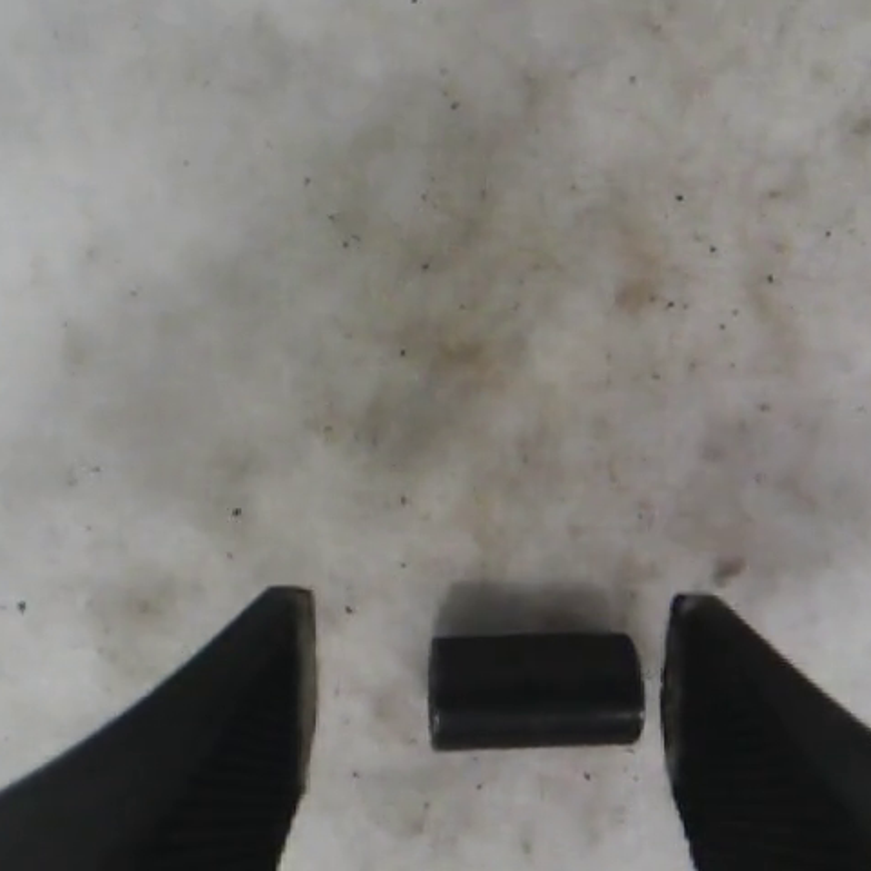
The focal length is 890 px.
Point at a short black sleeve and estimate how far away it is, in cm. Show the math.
Position in the image: (536, 690)
Endpoints: (428, 693), (642, 686)
Size in the image = √((642 − 428)² + (693 − 686)²) = 214 px
True size ≈ 3.4 cm
Distance = focal length × true size ÷ size in the image = 890 × 3.4 ÷ 214 = 14.1 cm
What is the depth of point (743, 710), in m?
0.088
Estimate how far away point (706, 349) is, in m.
0.155
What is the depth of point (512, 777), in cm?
16.1
